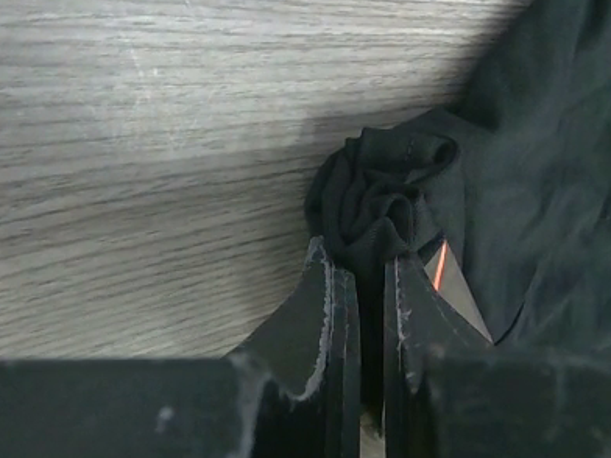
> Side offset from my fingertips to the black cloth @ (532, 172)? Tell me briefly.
0.063 metres right, roughly.
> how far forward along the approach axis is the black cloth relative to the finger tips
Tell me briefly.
About 0.076 metres along the axis.
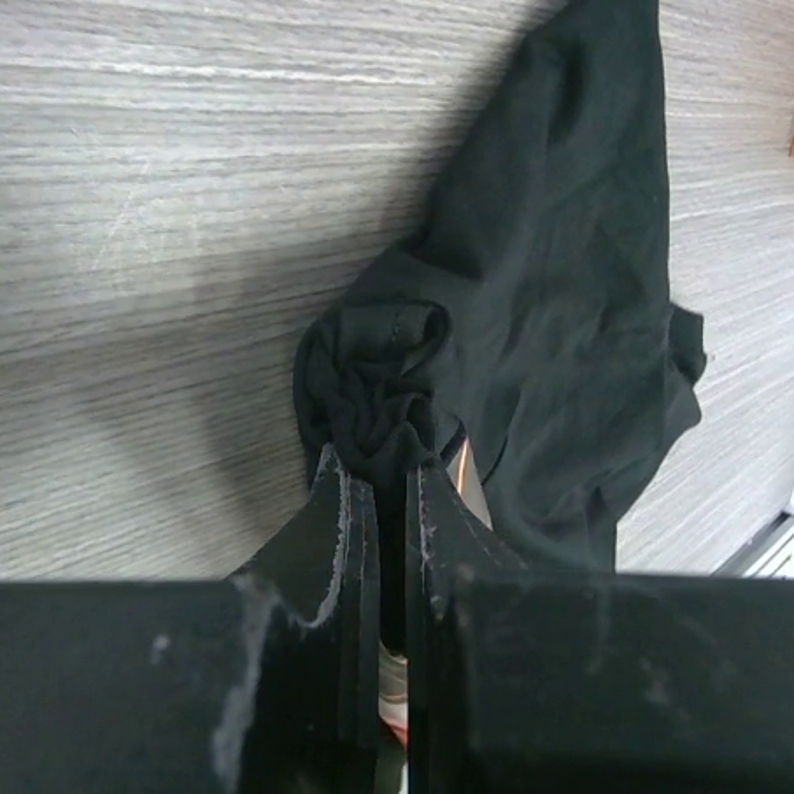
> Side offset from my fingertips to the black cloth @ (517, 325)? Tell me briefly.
0.042 metres right, roughly.
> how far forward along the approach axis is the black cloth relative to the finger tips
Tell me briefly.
About 0.080 metres along the axis.
